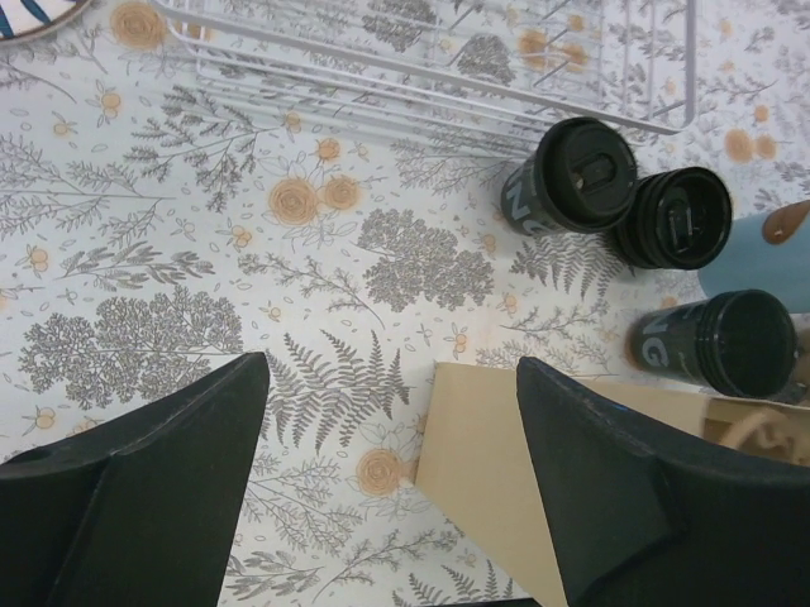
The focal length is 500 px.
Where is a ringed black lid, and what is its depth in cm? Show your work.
Location: (589, 161)
Opposite edges: (574, 118), (606, 220)
Size in the image = sqrt((606 - 574)^2 + (220 - 118)^2) = 107 px
Real size: about 8.2 cm
Depth = focal length * real size / size in the image = 500 * 8.2 / 107 = 38.3 cm
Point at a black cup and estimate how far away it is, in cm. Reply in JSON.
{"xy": [575, 186], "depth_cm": 35.6}
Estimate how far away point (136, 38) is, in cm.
38.9
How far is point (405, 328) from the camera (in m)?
0.433
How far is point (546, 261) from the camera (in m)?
0.475
